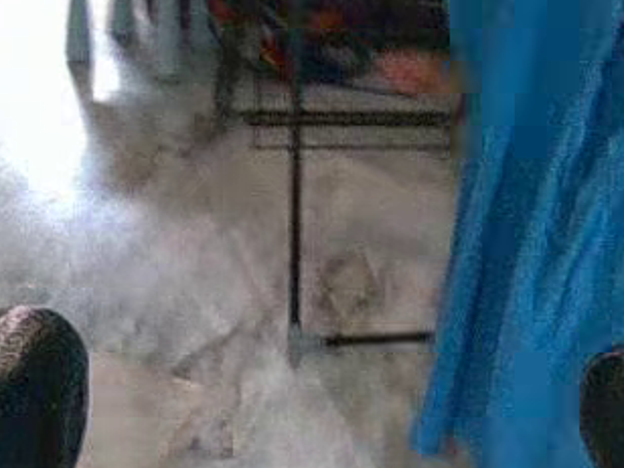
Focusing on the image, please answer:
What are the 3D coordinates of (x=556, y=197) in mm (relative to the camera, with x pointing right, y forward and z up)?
(221, 761, 32)

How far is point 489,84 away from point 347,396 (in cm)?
59.6

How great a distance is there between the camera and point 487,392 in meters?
0.917

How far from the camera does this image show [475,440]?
95.9 cm

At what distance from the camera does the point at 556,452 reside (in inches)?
34.01

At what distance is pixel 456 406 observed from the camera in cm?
99.4

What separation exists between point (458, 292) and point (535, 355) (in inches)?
4.27

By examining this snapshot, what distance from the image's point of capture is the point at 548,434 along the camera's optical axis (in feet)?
2.860

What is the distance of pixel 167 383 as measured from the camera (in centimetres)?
121.6

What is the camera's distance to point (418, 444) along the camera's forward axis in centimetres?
104.1

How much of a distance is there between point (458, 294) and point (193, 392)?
0.492 meters

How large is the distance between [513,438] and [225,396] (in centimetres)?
47.6

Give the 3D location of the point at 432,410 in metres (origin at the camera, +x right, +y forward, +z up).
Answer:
(0.147, 0.996, -0.216)

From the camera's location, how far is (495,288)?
2.866 feet

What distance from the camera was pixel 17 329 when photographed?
8.8cm

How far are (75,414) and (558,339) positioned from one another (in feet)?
2.537

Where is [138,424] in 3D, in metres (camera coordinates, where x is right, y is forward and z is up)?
(-0.245, 1.145, -0.270)
